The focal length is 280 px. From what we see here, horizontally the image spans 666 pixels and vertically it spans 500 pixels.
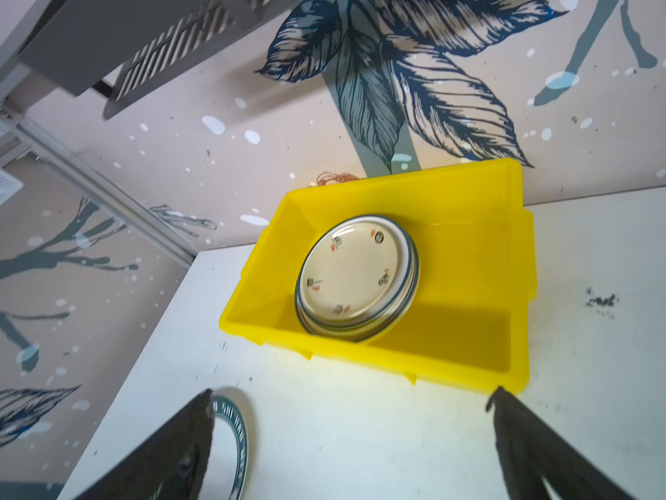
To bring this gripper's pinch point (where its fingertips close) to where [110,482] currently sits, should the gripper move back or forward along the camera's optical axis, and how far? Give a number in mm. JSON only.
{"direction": "back", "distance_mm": 30}

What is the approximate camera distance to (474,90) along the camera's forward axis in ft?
1.02

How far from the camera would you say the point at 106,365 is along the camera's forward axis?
62.8 centimetres

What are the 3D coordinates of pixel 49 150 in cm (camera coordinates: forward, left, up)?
(55.6, 51.7, 17.2)

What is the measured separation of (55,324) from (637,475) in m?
0.84

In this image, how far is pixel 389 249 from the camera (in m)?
0.39

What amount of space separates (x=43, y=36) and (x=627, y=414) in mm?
526

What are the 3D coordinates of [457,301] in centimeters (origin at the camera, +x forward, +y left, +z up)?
(34.5, -15.9, -6.1)

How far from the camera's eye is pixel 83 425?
593 millimetres

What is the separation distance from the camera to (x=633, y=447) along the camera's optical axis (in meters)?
0.21

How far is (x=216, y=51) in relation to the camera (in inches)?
7.85

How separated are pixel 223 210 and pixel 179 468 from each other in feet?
1.91

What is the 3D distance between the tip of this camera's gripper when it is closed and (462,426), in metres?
0.25

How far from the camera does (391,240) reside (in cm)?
39.3

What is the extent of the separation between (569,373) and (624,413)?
44 mm

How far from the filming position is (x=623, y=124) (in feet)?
0.95

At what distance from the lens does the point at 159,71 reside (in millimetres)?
237

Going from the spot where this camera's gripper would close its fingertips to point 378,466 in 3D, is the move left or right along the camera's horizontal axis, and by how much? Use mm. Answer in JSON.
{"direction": "right", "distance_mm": 43}

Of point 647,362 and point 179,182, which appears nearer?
point 647,362

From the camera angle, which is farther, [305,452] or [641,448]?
[305,452]

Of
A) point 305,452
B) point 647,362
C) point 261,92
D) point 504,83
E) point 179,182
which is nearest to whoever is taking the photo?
point 647,362

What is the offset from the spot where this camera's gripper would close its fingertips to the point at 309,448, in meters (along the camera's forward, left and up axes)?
(0.247, 0.033, -0.173)

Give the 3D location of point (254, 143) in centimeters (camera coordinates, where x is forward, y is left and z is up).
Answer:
(45.9, 12.2, 16.0)

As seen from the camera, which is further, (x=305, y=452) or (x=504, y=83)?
(x=305, y=452)

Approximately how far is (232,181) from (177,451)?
0.51 metres

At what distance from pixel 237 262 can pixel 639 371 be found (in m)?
0.64

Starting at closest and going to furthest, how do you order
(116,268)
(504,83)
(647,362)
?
1. (647,362)
2. (504,83)
3. (116,268)
